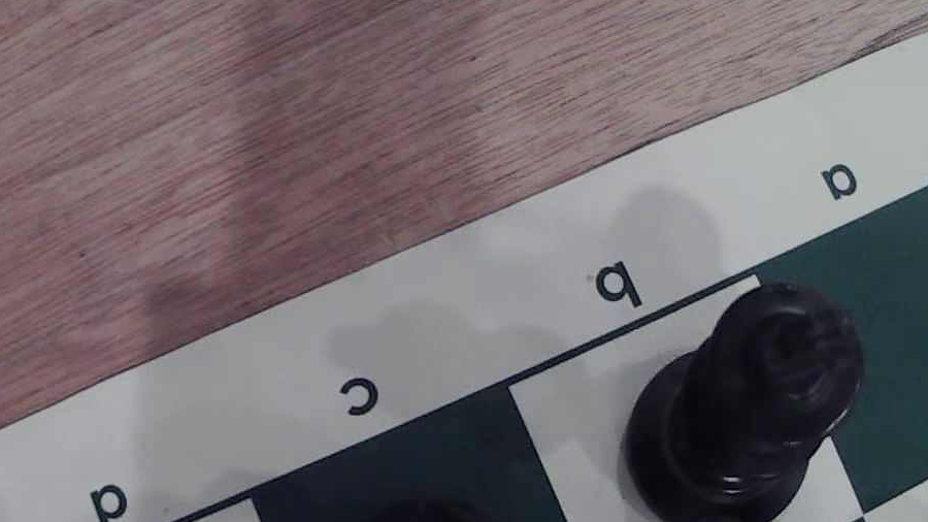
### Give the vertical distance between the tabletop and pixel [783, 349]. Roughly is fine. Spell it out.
fifty-five millimetres

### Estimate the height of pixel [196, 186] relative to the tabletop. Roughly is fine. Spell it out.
zero millimetres

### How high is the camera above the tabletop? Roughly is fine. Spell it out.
one hundred sixty-eight millimetres

